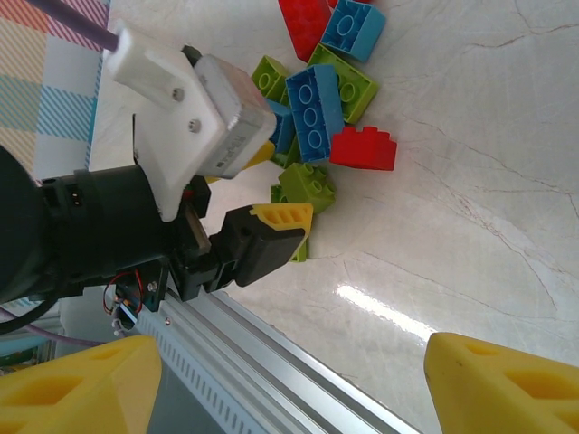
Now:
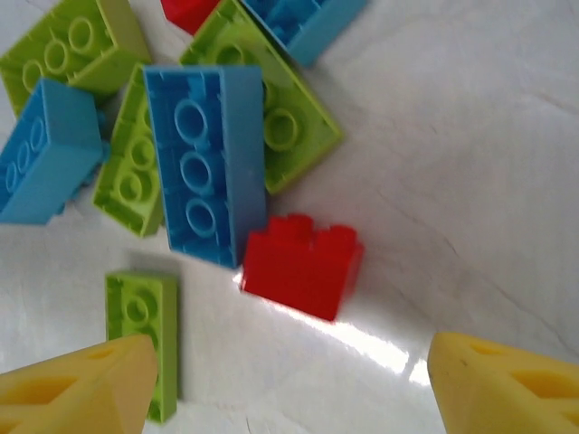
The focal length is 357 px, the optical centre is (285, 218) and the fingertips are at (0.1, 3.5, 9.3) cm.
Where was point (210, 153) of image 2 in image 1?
[315, 106]
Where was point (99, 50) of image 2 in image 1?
[271, 84]
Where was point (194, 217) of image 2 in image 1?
[311, 141]
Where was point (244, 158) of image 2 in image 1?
[330, 104]
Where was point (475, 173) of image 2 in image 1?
[447, 90]
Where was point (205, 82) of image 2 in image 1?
[309, 73]
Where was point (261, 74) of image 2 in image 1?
[333, 67]
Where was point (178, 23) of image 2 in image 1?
[301, 58]
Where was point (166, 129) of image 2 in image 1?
[296, 102]
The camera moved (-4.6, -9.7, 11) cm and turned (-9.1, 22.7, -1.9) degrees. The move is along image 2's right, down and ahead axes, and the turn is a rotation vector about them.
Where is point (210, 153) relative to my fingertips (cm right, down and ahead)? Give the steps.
In image 1: (315, 106)
Lens distortion: small
With the camera's turn undone = (315, 106) rotated by (9.1, -22.7, 1.9) degrees = (172, 31)
Disparity in y = 31 - 153 = -122 px
Pixels from centre = 31 - 218 = -187 px
Depth = (focal length * move down - pixels from centre * move ahead) / disparity = (357 * (-9.7) - (-187) * 11) / (-122) = (-3462.9 - (-2057)) / (-122) = -1405.9 / (-122) = 11.5 cm
Right of the camera = (x - centre x) * depth / focal length = (210 - 285) * 11.5 / 357 = -2.4 cm
Down from the camera = (y - centre y) * depth / focal length = (153 - 218) * 11.5 / 357 = -2.1 cm
From the fingertips = (right, down, depth) - fingertips = (-2.4, -2.1, 11.5) - (0.1, 3.5, 9.3) = (-2.5, -5.6, 2.2) cm
If I closed now, would that point be between the fingertips? no
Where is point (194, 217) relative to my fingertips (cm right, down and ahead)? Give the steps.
In image 1: (311, 141)
Lens distortion: small
With the camera's turn undone = (311, 141) rotated by (9.1, -22.7, 1.9) degrees = (167, 71)
Disparity in y = 71 - 217 = -146 px
Pixels from centre = 71 - 218 = -147 px
Depth = (focal length * move down - pixels from centre * move ahead) / disparity = (357 * (-9.7) - (-147) * 11) / (-146) = (-3462.9 - (-1617)) / (-146) = -1845.9 / (-146) = 12.6 cm
Right of the camera = (x - centre x) * depth / focal length = (194 - 285) * 12.6 / 357 = -3.2 cm
Down from the camera = (y - centre y) * depth / focal length = (217 - 218) * 12.6 / 357 = 0.0 cm
From the fingertips = (right, down, depth) - fingertips = (-3.2, 0.0, 12.6) - (0.1, 3.5, 9.3) = (-3.3, -3.5, 3.3) cm
If I closed now, would that point be between the fingertips? no
